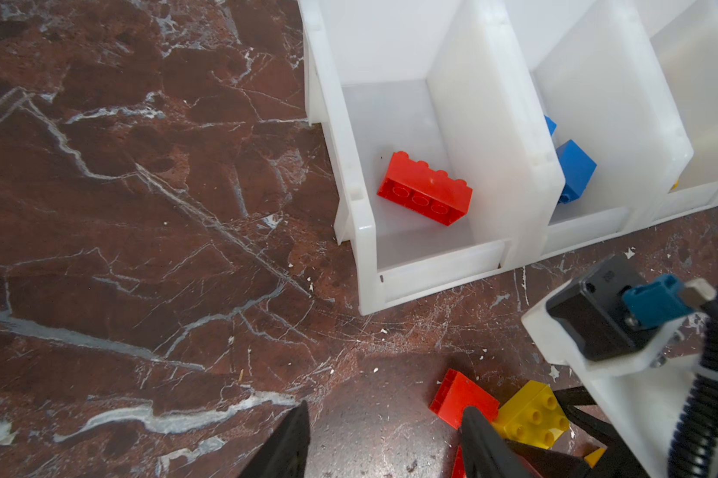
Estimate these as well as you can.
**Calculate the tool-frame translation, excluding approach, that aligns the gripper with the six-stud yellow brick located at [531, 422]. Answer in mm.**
The gripper should go 106 mm right and 103 mm down.

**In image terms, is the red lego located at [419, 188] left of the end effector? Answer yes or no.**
no

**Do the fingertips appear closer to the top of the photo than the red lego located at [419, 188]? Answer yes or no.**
No.

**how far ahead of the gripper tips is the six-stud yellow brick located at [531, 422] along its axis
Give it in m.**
It's 0.074 m.

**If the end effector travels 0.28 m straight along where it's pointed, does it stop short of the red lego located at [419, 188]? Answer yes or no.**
no

